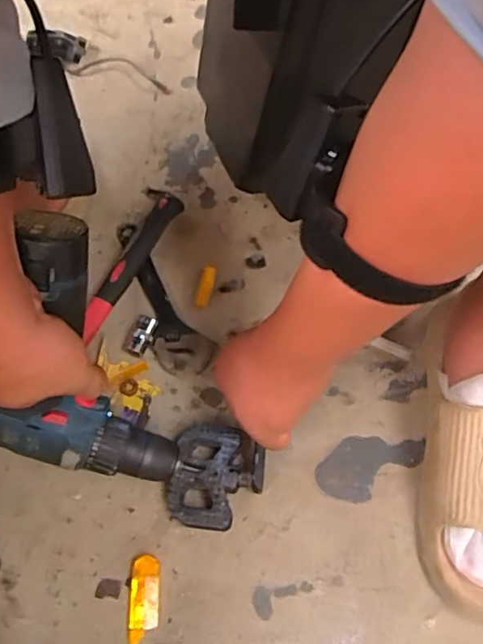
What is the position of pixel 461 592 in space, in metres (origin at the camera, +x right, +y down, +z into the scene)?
(0.169, 0.207, 0.424)

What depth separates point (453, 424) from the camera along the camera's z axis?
17.81 inches

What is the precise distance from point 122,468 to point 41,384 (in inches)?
4.95

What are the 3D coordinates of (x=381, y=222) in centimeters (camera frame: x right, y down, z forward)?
(5.9, -4.2, 23.9)

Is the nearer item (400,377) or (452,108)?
(452,108)

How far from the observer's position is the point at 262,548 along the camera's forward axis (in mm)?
469

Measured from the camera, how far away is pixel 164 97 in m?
0.755

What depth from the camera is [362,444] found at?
0.506 metres

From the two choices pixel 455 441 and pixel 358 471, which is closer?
pixel 455 441

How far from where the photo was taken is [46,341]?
337mm

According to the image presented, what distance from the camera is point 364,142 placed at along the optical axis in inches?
10.38

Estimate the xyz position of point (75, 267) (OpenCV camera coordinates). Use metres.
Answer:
(-0.107, -0.035, 0.371)

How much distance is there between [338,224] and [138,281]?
360 mm

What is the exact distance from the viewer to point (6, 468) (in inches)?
20.18

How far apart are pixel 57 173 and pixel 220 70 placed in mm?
324

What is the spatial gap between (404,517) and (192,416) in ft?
0.680

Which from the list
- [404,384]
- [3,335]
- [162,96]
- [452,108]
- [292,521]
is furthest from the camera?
[162,96]

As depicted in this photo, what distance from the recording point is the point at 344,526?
47.5 centimetres

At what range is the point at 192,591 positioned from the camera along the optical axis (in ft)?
1.490

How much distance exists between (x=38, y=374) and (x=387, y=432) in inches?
12.22

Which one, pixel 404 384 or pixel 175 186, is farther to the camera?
pixel 175 186

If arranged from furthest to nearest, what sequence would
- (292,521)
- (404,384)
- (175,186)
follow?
(175,186) > (404,384) > (292,521)

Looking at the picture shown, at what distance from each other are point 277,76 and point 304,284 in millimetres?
257
